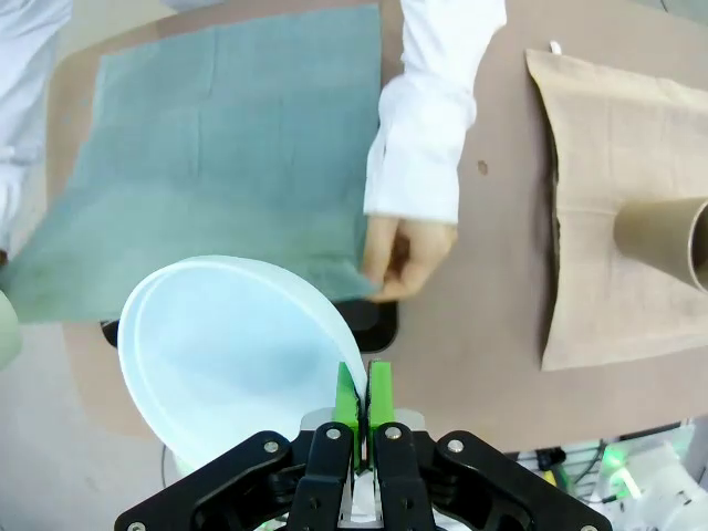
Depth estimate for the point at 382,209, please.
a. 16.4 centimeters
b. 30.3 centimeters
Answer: b
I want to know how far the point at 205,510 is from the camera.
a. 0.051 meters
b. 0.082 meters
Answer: b
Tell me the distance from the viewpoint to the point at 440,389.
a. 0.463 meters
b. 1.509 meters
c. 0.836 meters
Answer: a
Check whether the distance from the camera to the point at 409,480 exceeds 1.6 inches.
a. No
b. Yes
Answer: b
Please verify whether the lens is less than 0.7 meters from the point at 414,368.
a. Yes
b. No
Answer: a
